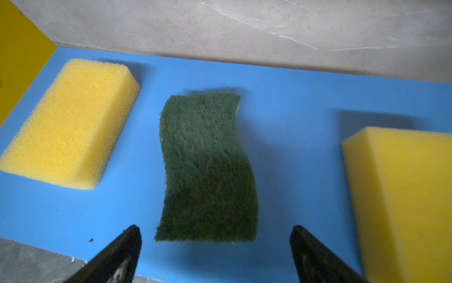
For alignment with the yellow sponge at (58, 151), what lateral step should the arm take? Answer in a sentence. My estimate is 124 millimetres to the left.
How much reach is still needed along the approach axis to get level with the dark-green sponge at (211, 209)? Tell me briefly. Around 17 millimetres to go.
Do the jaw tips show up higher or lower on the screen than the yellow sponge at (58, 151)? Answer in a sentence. The jaw tips are lower in the image.
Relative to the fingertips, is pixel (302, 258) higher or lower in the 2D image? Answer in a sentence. Pixel (302, 258) is lower in the 2D image.
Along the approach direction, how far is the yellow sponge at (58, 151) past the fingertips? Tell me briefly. Approximately 50 millimetres.
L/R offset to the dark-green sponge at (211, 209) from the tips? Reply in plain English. Roughly 2 millimetres to the left for the dark-green sponge at (211, 209).
